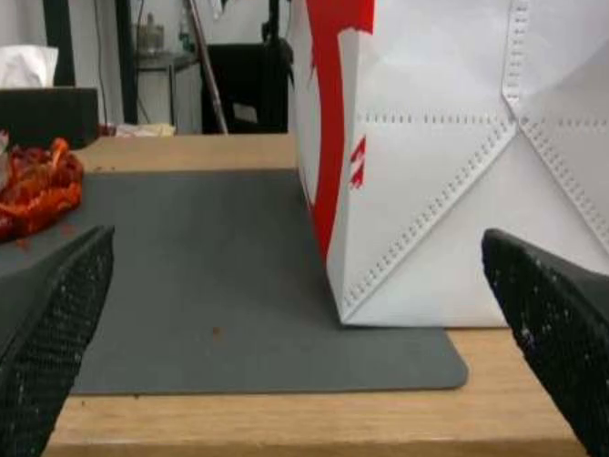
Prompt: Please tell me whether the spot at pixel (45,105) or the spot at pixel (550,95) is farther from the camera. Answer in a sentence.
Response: The more distant is the spot at pixel (45,105).

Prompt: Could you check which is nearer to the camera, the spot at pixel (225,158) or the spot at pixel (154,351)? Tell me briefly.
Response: Closer: the spot at pixel (154,351)

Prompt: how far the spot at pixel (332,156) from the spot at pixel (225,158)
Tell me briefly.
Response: Looks like 40.7 centimeters.

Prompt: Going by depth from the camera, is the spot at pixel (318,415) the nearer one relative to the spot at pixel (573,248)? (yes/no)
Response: Yes.

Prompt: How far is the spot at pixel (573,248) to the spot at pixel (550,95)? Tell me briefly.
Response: approx 7.0 centimeters

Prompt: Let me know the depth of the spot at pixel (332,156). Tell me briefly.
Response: Around 28.2 centimeters.

